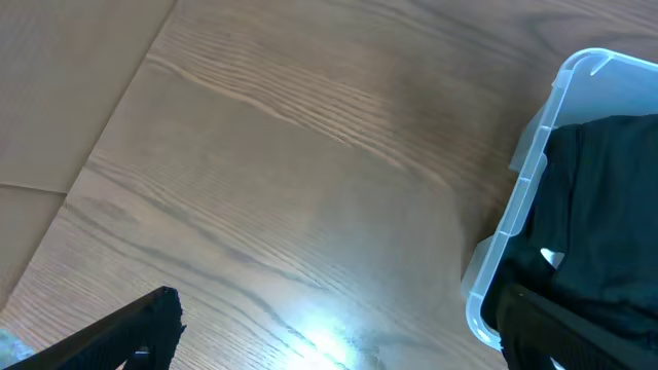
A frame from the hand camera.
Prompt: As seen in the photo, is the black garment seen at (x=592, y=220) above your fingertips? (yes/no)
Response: Yes.

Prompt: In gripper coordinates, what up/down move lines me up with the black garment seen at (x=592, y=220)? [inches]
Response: It's 4 inches down.

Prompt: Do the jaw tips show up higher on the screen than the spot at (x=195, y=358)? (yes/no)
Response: Yes.

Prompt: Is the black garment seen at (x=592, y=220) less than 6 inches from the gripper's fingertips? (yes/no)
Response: no

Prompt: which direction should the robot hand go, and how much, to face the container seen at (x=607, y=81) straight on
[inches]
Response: Shift 11 inches right and 1 inch up.

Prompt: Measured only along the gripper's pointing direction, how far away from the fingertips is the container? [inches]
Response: Around 10 inches forward.

